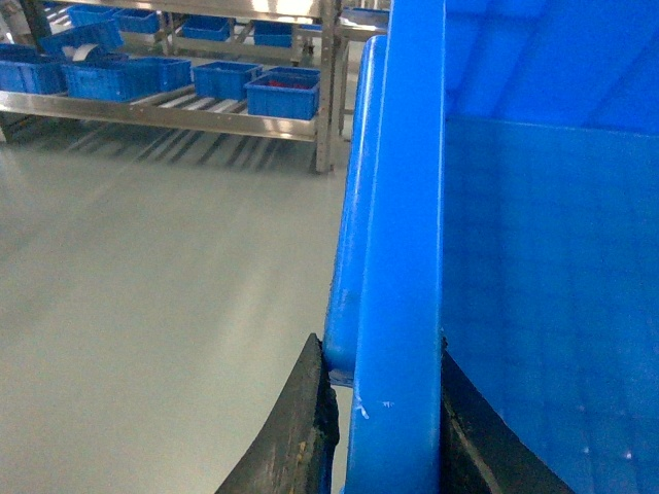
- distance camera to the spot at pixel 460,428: 7.4cm.
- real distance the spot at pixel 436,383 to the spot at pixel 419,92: 6.7cm.
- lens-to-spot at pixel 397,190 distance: 8.8cm.
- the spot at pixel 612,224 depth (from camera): 26.9cm.
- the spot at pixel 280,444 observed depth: 7.0cm.
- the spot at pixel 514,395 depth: 22.3cm.
